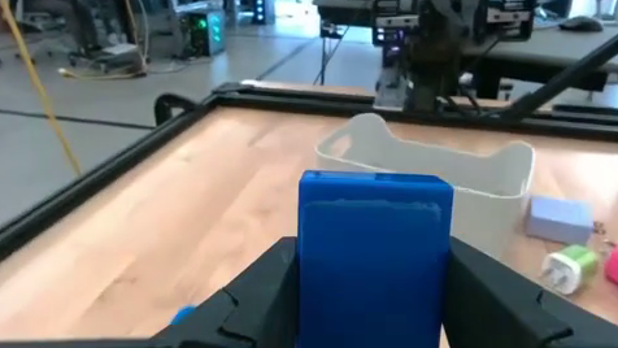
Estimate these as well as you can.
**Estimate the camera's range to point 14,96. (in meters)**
~3.363 m.

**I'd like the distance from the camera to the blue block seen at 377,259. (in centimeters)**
~9.2 cm.

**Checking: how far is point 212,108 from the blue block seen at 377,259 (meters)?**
~0.720 m.

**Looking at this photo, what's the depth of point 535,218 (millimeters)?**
~412 mm.

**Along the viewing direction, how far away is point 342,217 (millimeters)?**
~92 mm.

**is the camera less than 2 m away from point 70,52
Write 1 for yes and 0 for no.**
0

